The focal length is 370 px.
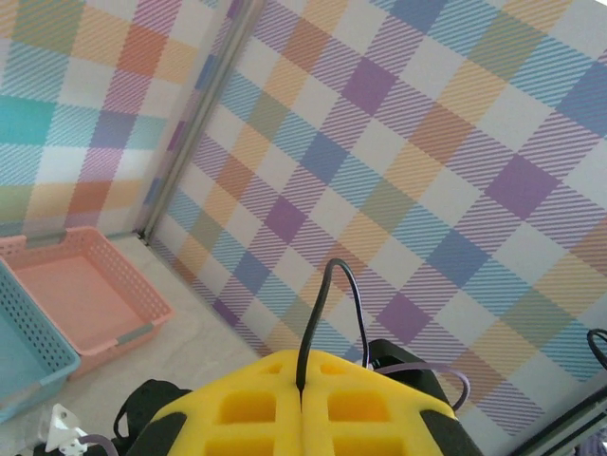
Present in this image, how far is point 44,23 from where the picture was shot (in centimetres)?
56.1

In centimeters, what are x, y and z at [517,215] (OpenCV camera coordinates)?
(40.5, -2.6, 68.2)

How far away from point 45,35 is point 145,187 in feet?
1.49

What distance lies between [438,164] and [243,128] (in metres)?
0.47

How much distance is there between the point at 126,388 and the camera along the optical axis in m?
0.67

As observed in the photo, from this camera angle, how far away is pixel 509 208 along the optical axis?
2.250 feet

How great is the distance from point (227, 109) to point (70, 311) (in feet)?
1.87

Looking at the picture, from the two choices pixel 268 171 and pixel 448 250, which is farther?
pixel 268 171

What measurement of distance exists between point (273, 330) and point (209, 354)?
0.19 m

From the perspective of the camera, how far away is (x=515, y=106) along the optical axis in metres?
0.66

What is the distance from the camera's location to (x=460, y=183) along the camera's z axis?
71.7cm

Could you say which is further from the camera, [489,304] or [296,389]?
[489,304]

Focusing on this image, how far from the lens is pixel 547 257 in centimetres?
67.1

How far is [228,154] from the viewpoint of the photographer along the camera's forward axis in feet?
3.10

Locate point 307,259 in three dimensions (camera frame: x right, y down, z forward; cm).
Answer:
(2.3, 7.3, 89.1)

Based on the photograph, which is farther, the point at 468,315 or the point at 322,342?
the point at 322,342

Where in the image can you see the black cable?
[314, 317]

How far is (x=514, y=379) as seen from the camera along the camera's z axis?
727mm
